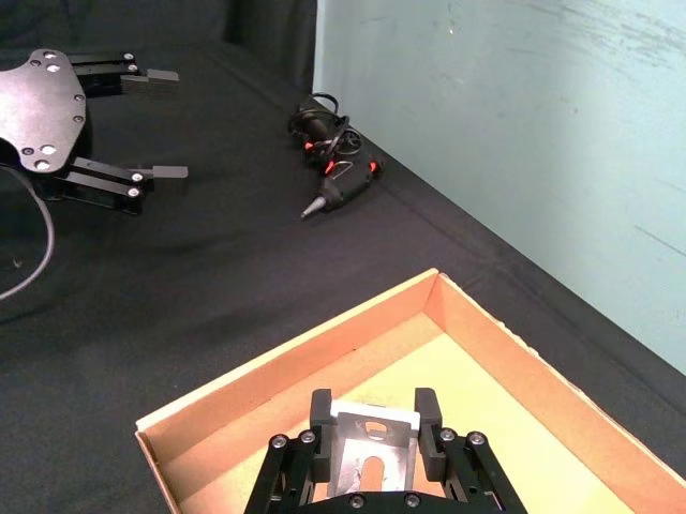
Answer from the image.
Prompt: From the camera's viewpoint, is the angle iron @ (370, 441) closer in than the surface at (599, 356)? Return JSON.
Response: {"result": true}

